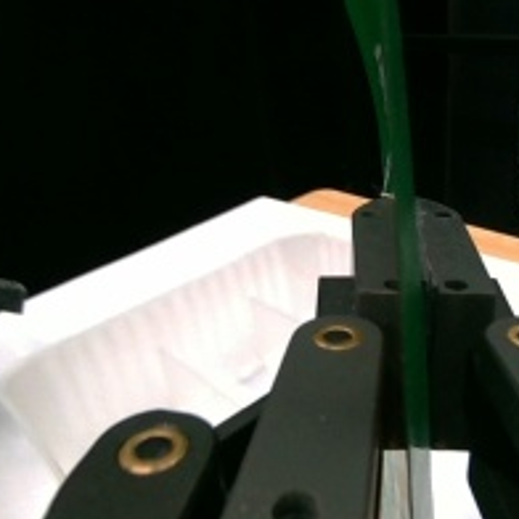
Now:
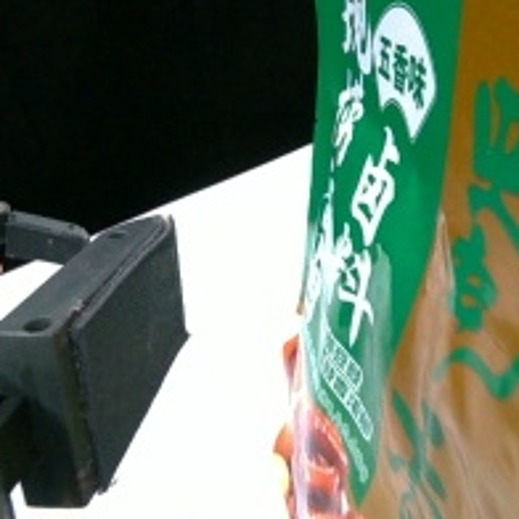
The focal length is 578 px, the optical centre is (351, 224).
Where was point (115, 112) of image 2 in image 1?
[25, 205]
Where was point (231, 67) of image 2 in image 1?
[135, 161]
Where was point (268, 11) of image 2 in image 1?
[168, 113]
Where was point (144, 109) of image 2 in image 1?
[53, 202]
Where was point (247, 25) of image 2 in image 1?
[149, 125]
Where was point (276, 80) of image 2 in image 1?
[177, 171]
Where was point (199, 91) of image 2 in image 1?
[106, 183]
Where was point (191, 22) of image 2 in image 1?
[98, 124]
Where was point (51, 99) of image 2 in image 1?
out of view
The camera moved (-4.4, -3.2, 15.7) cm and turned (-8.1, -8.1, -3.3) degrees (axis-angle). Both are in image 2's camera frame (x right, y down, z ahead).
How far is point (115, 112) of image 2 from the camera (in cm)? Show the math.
In image 1: (25, 205)
Lens distortion: small
With the camera's turn undone = (25, 205) rotated by (8.1, 8.1, 3.3) degrees = (125, 110)
Parallax in x = 125 - 115 = 10 px
Pixels from centre = 125 - 351 = -226 px
Depth = (focal length × move right - pixels from centre × move ahead) / parallax = (578 × (-4.4) - (-226) × 15.7) / 10 = (-2543.2 - (-3548.2)) / 10 = 1005 / 10 = 100.5 cm
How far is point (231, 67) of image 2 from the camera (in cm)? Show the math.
In image 1: (135, 161)
Lens distortion: small
With the camera's turn undone = (135, 161) rotated by (8.1, 8.1, 3.3) degrees = (226, 71)
Parallax in x = 226 - 231 = -5 px, too small to triangulate
Depth ≈ 112.7 cm
